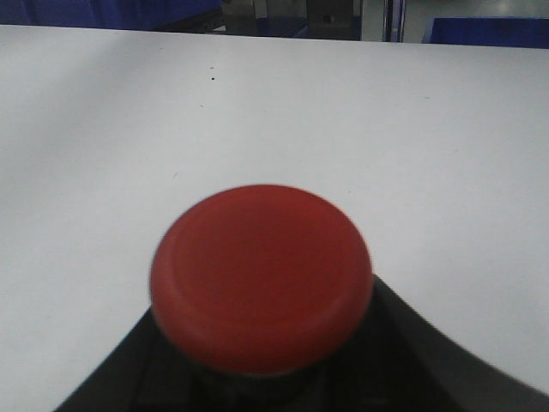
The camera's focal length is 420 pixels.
Please give distance of the surface at 457,176 from the surface at 75,95. Give it in m. No need to be exact. Reply in plain English.
Somewhere around 0.24 metres.
If you measured from the camera, would the surface at 481,209 or the surface at 535,286 be closer? Reply in plain English.
The surface at 535,286 is closer.
What's the camera's distance to the surface at 268,68, in m? No need to be exact. Reply in plain English.
The depth is 0.28 metres.
the depth at the surface at 457,176, in m? No need to be exact. Reply in plain English.
The surface at 457,176 sits about 0.20 metres away.
Let me know whether the surface at 93,251 is farther from the camera than 0.4 metres.
No.
From this vantage point, how far off is the surface at 75,95, in m? No need to be exact. Reply in plain English.
I'd estimate 0.28 metres.
